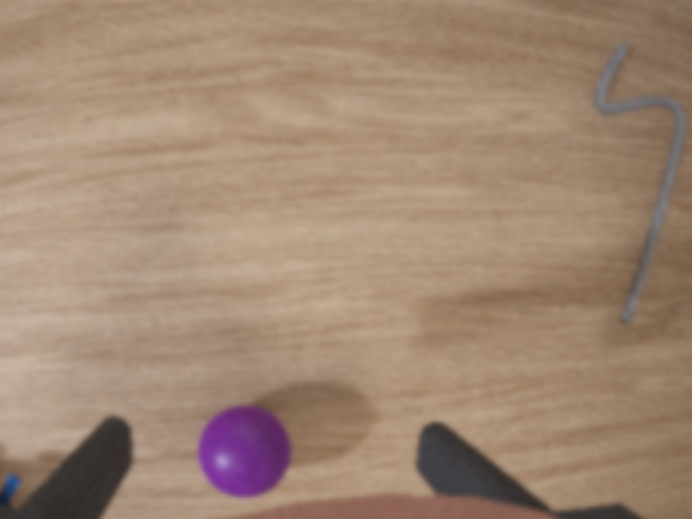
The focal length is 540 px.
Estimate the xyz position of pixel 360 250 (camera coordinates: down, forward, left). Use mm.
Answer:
(-4, 242, -6)

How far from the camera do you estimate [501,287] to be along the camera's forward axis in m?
0.26

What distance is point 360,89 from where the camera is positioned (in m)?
0.24

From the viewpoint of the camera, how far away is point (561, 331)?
26.2 cm

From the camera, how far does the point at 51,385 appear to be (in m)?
0.21

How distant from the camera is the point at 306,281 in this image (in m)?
0.24

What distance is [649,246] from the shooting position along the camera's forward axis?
0.27 metres

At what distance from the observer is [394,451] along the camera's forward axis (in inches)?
9.61

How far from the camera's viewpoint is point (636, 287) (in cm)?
26.6

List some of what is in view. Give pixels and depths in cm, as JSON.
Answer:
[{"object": "ball", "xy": [243, 451], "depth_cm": 19.2}]

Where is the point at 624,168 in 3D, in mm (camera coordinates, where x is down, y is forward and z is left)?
(-55, 272, -155)

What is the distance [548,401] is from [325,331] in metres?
0.12
